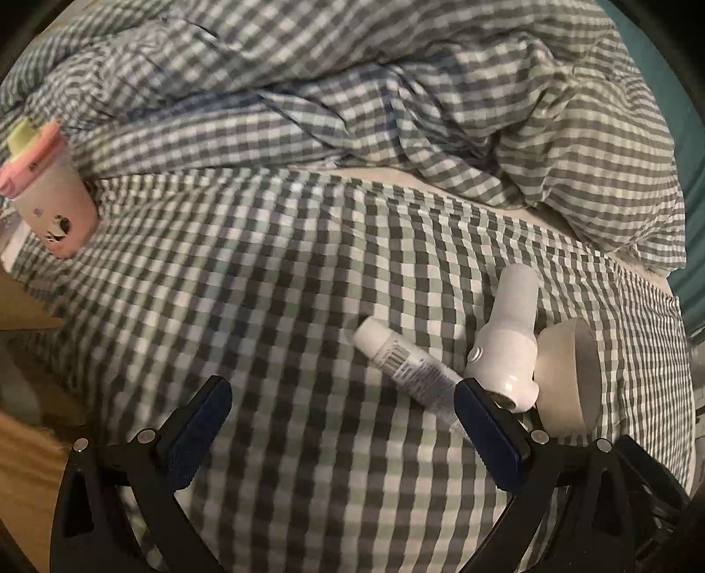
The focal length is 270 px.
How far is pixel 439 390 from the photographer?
0.13 m

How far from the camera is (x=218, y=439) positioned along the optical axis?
123 millimetres

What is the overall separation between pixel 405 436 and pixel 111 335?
0.673ft

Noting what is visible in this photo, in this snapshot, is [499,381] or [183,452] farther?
[499,381]

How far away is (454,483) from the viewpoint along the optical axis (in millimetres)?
121

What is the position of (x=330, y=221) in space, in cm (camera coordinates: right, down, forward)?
(-1.0, -6.0, 19.8)

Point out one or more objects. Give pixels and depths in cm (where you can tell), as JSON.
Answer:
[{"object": "cardboard box", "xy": [26, 308]}, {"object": "pink cup", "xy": [48, 194]}, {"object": "tape roll", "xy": [568, 375], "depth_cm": 11.1}, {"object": "white bottle", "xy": [506, 339], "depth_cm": 13.4}, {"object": "white tube", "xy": [407, 368], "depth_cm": 13.8}, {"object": "checked bedsheet", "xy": [273, 273], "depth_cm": 17.6}]

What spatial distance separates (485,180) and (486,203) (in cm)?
2.3

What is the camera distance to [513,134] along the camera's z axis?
0.542 ft

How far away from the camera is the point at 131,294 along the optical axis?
157mm

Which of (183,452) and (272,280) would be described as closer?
(183,452)

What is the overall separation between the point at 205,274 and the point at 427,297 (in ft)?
0.50

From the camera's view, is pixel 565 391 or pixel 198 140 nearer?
pixel 565 391

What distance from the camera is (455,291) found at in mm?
180

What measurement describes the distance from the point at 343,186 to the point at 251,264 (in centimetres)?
10.4

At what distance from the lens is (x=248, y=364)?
147 mm

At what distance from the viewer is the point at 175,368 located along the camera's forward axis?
13.8cm

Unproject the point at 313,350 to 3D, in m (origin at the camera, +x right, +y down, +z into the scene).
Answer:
(-0.017, 0.028, 0.154)
